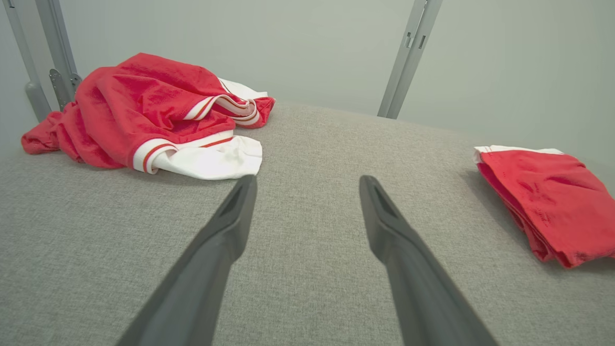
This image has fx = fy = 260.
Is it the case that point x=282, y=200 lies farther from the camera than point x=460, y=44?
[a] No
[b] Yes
[a]
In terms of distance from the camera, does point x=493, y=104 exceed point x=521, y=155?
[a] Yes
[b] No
[a]
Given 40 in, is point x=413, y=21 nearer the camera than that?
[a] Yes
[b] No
[a]
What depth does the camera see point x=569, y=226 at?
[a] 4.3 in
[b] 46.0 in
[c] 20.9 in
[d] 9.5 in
[d]
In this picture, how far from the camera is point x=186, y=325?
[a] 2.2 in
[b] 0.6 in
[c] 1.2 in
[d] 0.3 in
[a]
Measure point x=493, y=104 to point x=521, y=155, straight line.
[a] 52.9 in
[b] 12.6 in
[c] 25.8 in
[c]
